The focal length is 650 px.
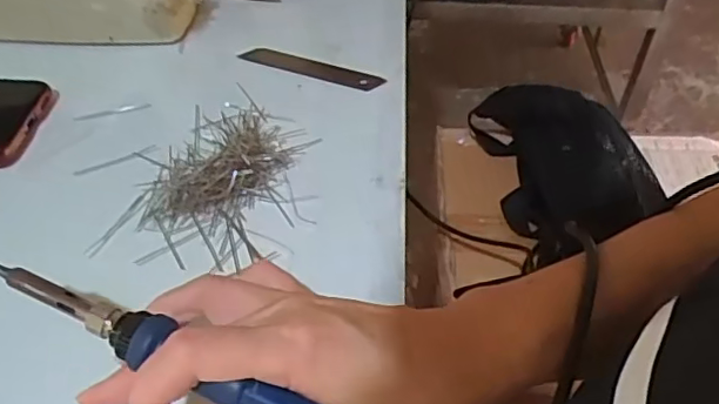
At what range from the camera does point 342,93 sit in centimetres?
43.7

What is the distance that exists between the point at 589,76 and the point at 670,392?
173.9cm

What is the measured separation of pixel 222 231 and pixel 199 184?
0.121 ft

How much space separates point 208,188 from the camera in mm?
368

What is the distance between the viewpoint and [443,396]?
0.239 metres

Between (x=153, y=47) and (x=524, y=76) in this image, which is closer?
(x=153, y=47)

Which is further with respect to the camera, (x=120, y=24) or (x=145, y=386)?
(x=120, y=24)

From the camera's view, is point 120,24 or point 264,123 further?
point 120,24

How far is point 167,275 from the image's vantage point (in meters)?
0.332

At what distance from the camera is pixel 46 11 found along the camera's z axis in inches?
18.26

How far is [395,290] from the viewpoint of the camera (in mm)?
331

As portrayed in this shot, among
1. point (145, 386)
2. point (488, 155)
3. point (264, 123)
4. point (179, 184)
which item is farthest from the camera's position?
point (488, 155)

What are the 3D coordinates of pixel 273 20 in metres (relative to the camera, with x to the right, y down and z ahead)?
(-0.067, -0.141, 0.505)

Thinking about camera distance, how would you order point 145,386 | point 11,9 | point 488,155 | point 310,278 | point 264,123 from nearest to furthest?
point 145,386, point 310,278, point 264,123, point 11,9, point 488,155

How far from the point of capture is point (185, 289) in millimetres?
277

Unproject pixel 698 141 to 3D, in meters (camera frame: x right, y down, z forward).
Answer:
(0.393, -0.070, 0.758)

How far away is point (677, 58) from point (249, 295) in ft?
5.917

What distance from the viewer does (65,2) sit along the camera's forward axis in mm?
460

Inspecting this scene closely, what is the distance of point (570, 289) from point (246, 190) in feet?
0.602

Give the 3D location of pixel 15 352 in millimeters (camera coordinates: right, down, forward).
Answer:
(-155, 68, 294)

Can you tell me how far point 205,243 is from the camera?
13.53 inches

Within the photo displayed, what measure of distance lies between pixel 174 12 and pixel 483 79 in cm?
143.1

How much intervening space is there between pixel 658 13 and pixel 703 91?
0.566 m
